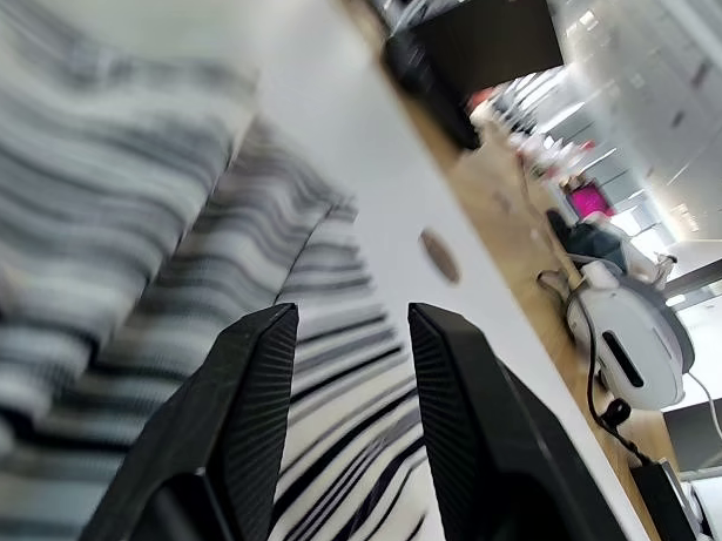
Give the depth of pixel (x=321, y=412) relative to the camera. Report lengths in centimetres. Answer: The estimated depth of pixel (x=321, y=412) from the camera is 11.9 centimetres.
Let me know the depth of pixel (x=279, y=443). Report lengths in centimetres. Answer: Pixel (x=279, y=443) is at a depth of 8.7 centimetres.
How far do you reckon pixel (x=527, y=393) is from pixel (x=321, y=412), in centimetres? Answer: Straight-line distance, pixel (x=527, y=393) to pixel (x=321, y=412): 7.8 centimetres.
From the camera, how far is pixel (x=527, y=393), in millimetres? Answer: The distance from the camera to pixel (x=527, y=393) is 60 millimetres.
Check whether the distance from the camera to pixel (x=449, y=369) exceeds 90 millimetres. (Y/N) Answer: N
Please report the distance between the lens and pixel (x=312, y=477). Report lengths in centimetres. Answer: Looking through the camera, pixel (x=312, y=477) is about 10.7 centimetres away.
